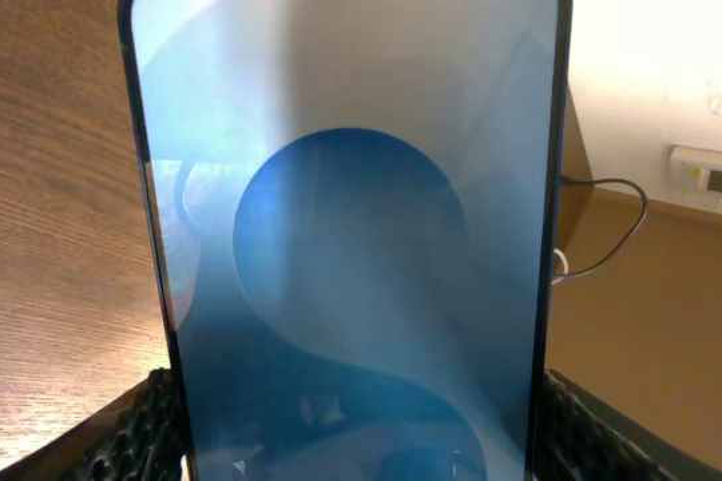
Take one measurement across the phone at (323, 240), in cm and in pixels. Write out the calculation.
Physical size ≈ 7.7 cm
Endpoints: (153, 240), (552, 240)
Apparent size = 552 - 153 = 399 px
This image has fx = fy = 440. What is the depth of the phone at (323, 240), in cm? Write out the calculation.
Distance = focal length · physical size / apparent size = 440 · 7.7 / 399 = 8.5 cm
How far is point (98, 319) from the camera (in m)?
0.250
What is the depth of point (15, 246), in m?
0.209
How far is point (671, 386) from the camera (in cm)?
72.5
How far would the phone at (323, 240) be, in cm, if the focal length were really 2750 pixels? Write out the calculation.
Distance = focal length · physical size / apparent size = 2750 · 7.7 / 399 = 53.1 cm
